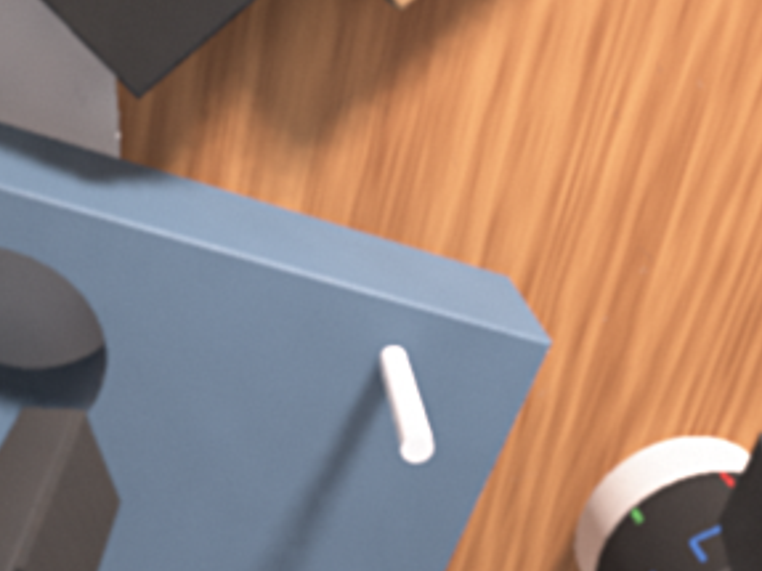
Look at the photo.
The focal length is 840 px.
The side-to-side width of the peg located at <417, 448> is 0.2 in.
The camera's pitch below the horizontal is 65 deg.
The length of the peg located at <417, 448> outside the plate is 1.2 in.
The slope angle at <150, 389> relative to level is 0 deg.
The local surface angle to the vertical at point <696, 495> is 0 deg.
